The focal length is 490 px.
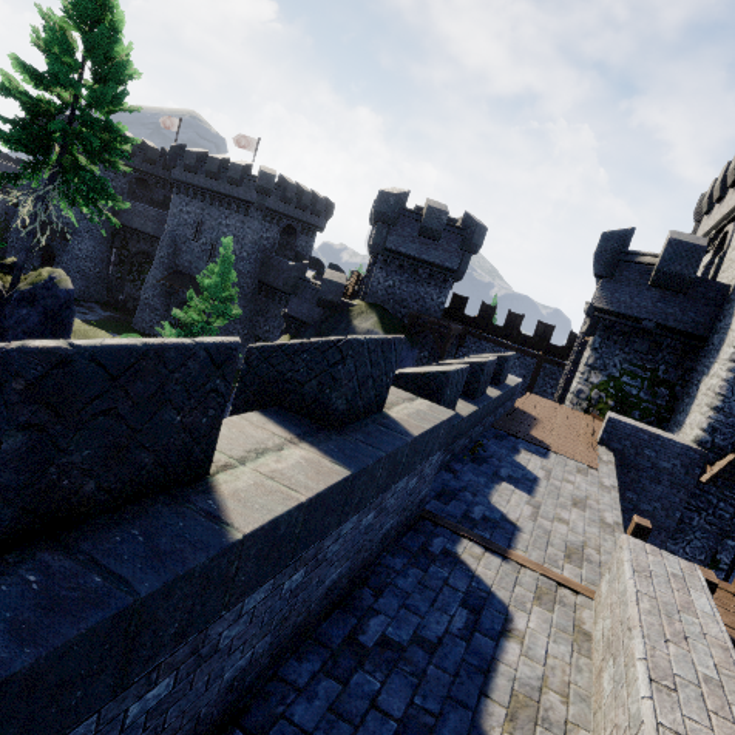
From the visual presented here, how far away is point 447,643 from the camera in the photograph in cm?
498

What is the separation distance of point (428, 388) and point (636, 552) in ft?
13.6

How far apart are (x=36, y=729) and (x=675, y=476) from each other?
54.7ft

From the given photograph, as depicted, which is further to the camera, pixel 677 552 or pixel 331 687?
pixel 677 552

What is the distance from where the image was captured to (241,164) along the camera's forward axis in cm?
4279

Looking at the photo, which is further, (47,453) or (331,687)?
(331,687)

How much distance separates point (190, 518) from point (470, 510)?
6.06 metres

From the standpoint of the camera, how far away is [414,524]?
23.7 ft

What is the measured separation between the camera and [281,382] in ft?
17.2

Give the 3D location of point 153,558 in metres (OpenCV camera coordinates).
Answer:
(-1.06, 0.96, 2.58)

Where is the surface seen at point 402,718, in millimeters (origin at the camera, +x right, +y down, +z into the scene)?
(298, 2886, 4035)

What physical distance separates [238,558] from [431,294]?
2926 centimetres

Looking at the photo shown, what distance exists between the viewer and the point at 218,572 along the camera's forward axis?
9.32ft

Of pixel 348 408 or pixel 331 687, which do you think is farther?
pixel 348 408

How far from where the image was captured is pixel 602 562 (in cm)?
763

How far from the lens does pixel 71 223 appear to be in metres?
53.5

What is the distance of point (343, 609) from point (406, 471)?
160cm

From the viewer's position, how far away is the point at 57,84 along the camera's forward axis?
1910 cm

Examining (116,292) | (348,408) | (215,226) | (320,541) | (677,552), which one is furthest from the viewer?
(116,292)

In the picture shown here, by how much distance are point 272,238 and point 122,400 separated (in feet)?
151

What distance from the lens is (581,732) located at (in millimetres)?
4312

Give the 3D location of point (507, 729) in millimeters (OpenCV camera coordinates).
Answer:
(1221, 3135, 4175)

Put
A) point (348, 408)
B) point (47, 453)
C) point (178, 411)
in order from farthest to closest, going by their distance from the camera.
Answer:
point (348, 408) → point (178, 411) → point (47, 453)
